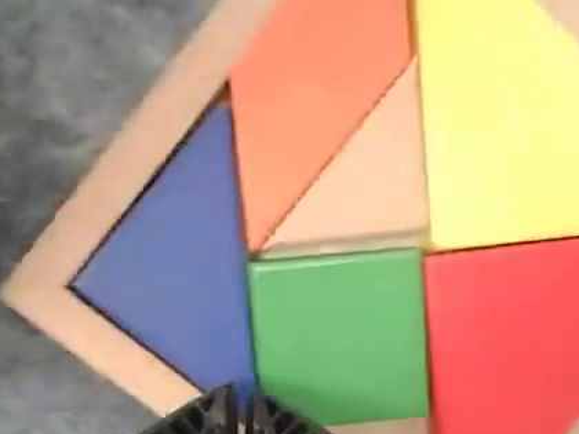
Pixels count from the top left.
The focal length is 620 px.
Before I do anything, I need to know how wide the green square at (x=338, y=335) is. (in metres) No need to be exact. Leave out the unit.
Answer:
0.03
Give me the direct distance from the green square at (x=338, y=335) to the red triangle at (x=538, y=350). (in metres) No need to be exact. Leave out the unit.
Answer:
0.04
Please estimate how far the orange parallelogram at (x=317, y=88) lies from the dark blue triangle at (x=173, y=272). (in metres) No need to be exact. Leave out the unit.
Answer:
0.05
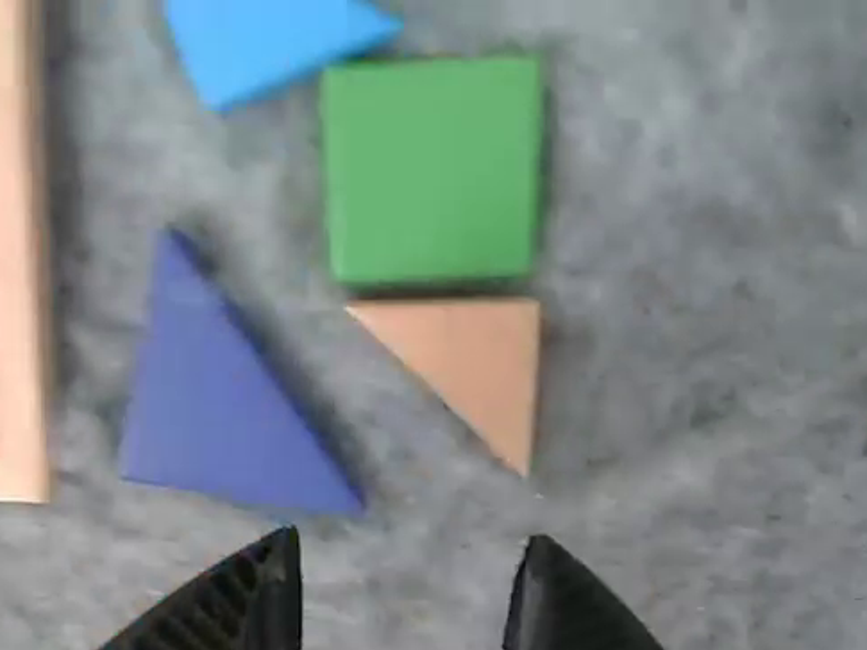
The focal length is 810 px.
Give me the direct distance from the blue triangle at (x=269, y=41) to the navy triangle at (x=215, y=402). (in metres) No need to be exact. Leave out the unit.
Answer:
0.06
Please estimate how far the green square at (x=431, y=172) lies from the small tan triangle at (x=471, y=366). (in metres) No need to be exact. Leave out the unit.
Answer:
0.03
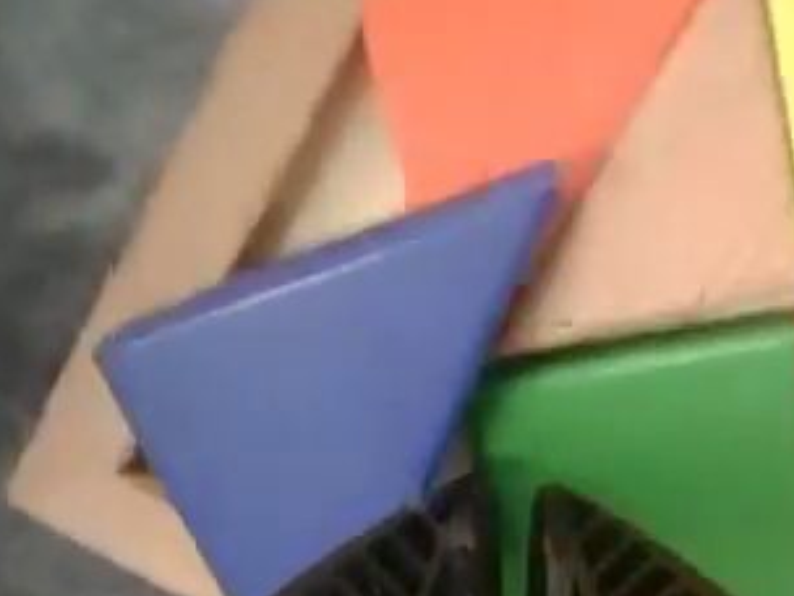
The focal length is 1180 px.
Give me the direct distance from the blue triangle at (x=314, y=390) to the green square at (x=677, y=445). (in metres) No need to be exact. Leave out the unit.
Answer:
0.04
